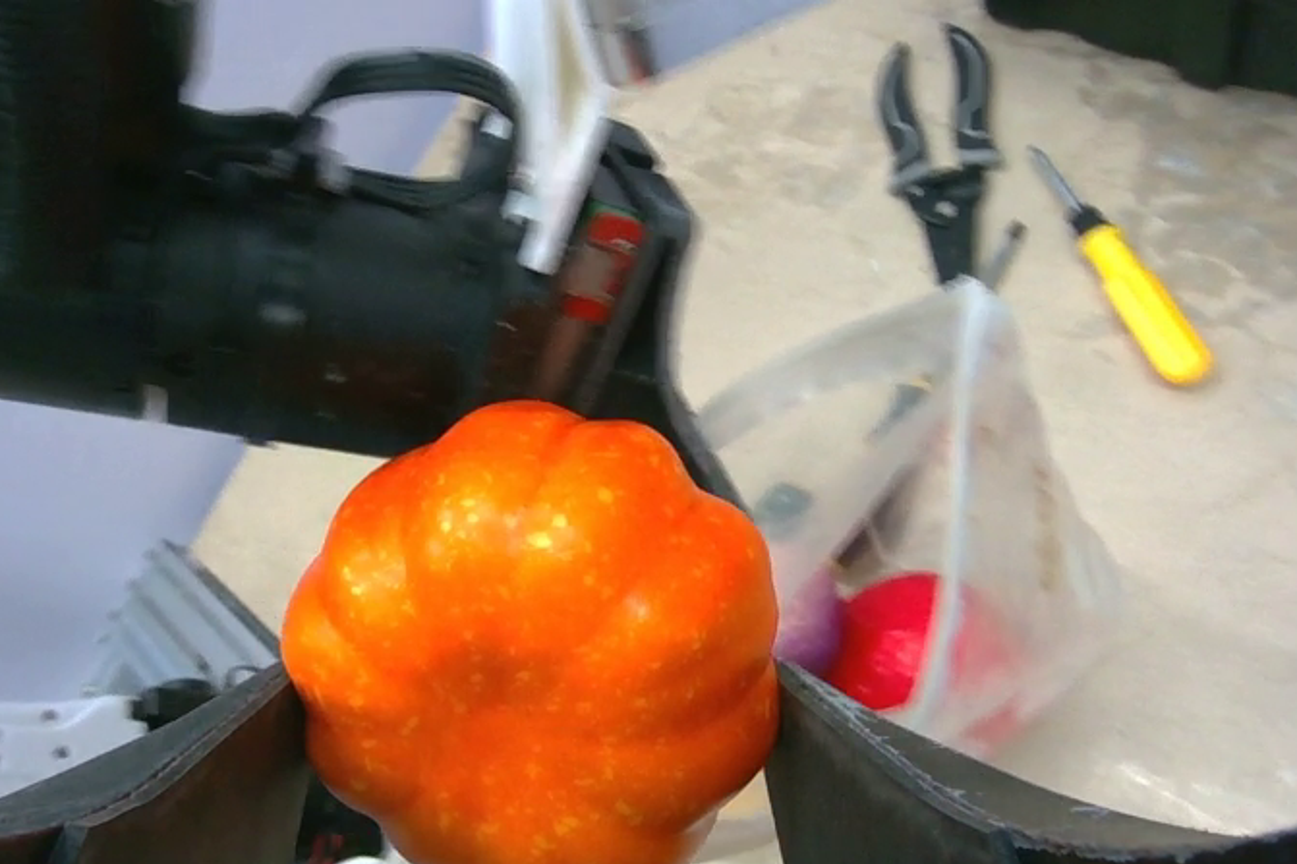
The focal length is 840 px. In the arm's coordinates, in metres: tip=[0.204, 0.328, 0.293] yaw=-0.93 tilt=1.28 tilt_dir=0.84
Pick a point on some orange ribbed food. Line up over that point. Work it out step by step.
Orange ribbed food: at (538, 648)
Going straight down, the gripper lands at: (538, 681)
Gap right in the image ≈ 0.022 m
Gap up in the image ≈ -0.005 m, ignoring height (the point only appears above the landing spot because of the viewpoint)
Image right, in the arm's axes = (cos(yaw), sin(yaw)) = (cos(-0.93), sin(-0.93)) = (0.598, -0.802)
Image up, in the arm's axes = (-sin(yaw), cos(yaw)) = (0.802, 0.598)
Move = gap right × image right + gap up × image up = 0.022 × (0.598, -0.802) + (-0.005) × (0.802, 0.598) = (0.009, -0.021) m
Goal = tip + move = (0.204, 0.328) + (0.009, -0.021) = (0.213, 0.307) m
Length of the move = √(0.009² + (-0.021)²) = 0.023 m
Lined up to begin with (within 0.02 m)? 0.023 ≥ 0.02, so no
